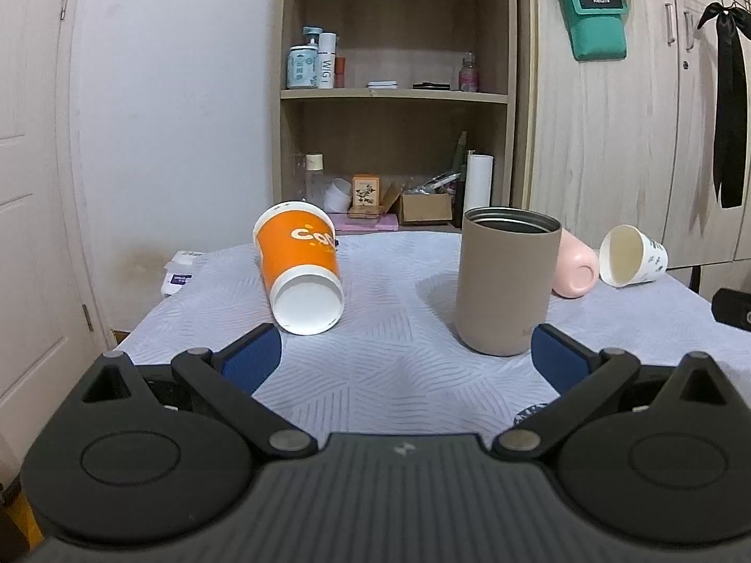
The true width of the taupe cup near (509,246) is 7.1 cm.
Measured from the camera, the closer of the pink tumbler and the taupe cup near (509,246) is the taupe cup.
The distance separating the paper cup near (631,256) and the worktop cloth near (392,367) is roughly 31.3 cm.
